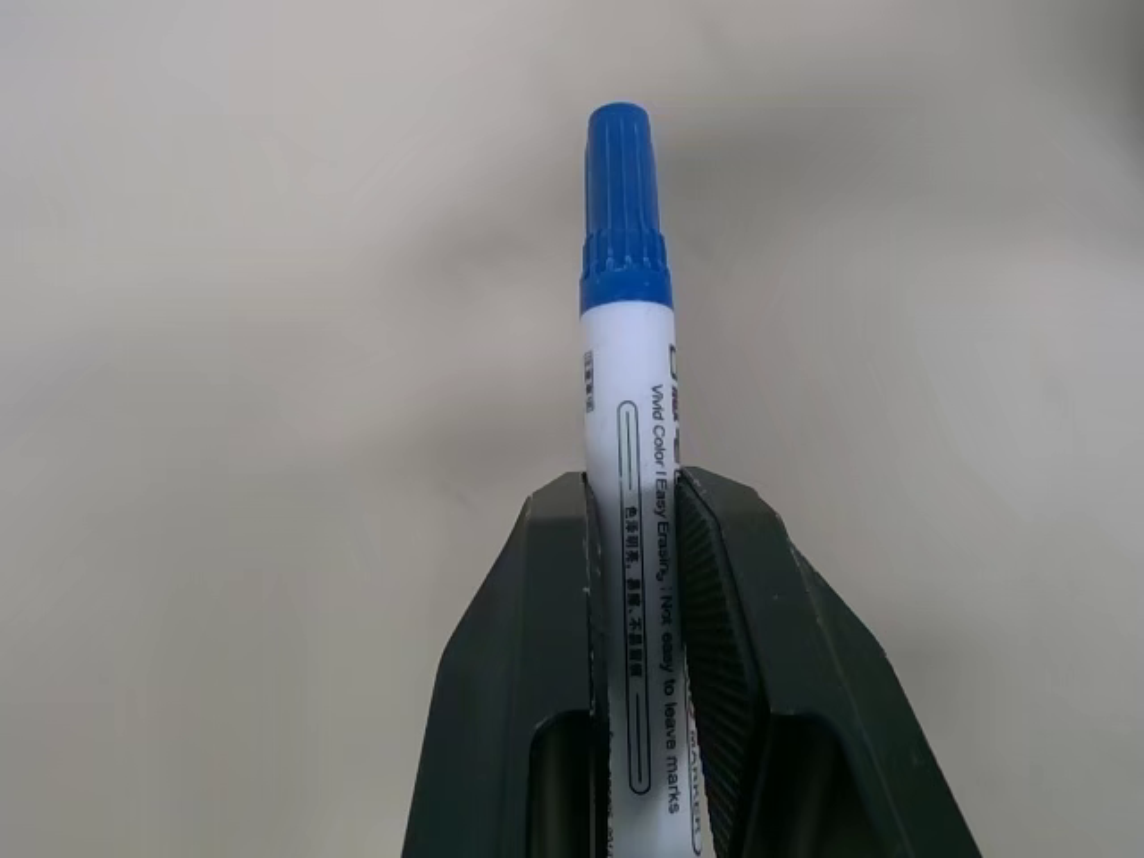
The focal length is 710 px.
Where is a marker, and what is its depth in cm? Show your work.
Pixel: (626, 285)
Opposite edges: (589, 484), (675, 479)
Apparent size = √((675 - 589)² + (484 - 479)²) = 86 px
Actual size ≈ 1.1 cm
Depth = focal length · actual size / apparent size = 710 · 1.1 / 86 = 9.1 cm
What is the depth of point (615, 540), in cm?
8.9
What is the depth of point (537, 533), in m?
0.076
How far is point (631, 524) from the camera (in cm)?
8.9
